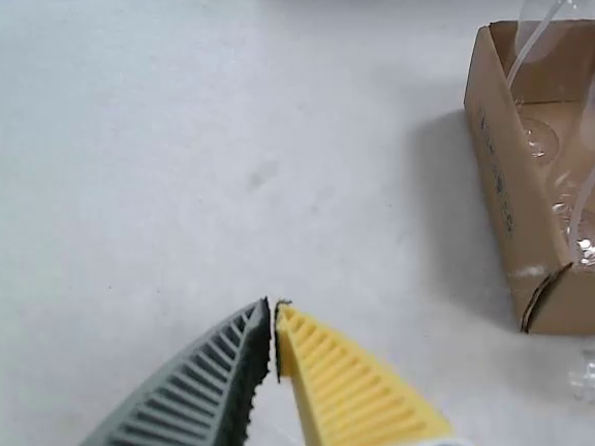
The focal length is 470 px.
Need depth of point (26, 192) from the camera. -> 13.7 inches
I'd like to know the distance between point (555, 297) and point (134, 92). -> 14.2 inches
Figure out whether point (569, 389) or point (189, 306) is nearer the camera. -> point (569, 389)
